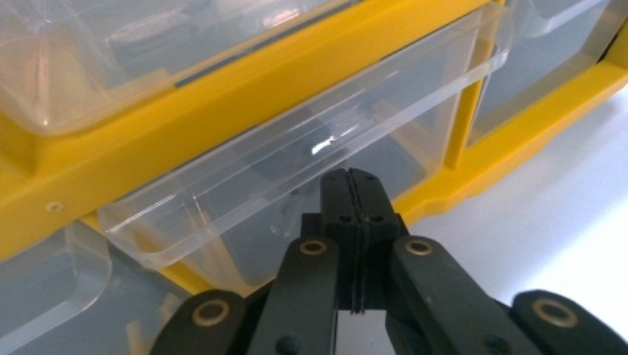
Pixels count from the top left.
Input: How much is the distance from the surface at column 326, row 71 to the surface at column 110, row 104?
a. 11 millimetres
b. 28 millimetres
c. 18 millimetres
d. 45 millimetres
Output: d.
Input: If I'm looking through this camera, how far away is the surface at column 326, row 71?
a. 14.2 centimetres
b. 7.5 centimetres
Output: b.
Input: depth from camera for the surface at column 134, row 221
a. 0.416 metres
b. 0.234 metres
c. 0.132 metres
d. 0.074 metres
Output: d.
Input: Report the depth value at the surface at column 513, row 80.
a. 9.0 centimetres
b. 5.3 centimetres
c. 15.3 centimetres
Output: c.
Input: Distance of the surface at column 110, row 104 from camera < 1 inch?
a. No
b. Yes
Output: a.
